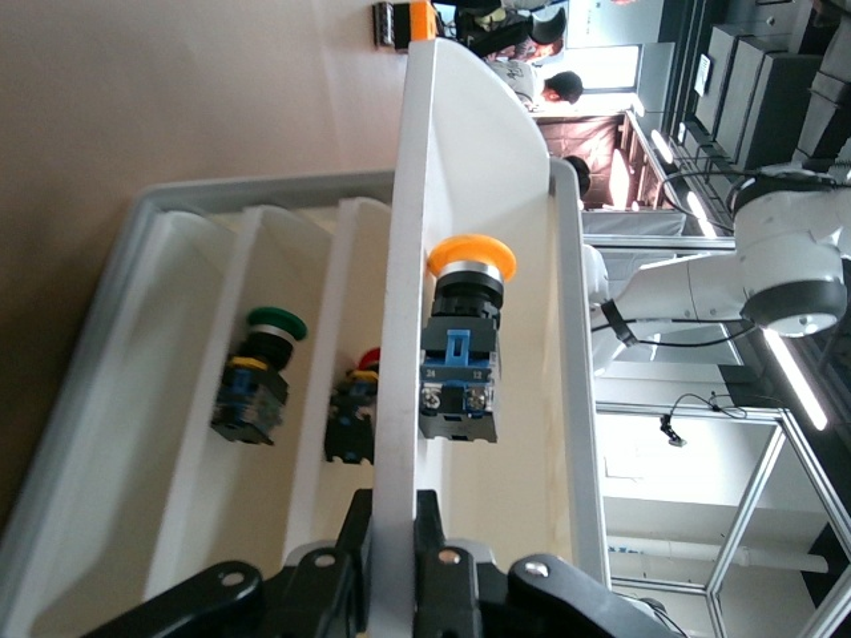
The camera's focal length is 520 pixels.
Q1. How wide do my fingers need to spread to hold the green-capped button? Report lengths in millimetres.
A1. 36 mm

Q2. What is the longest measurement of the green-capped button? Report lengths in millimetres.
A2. 82 mm

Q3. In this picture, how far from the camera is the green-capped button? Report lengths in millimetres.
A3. 291 mm

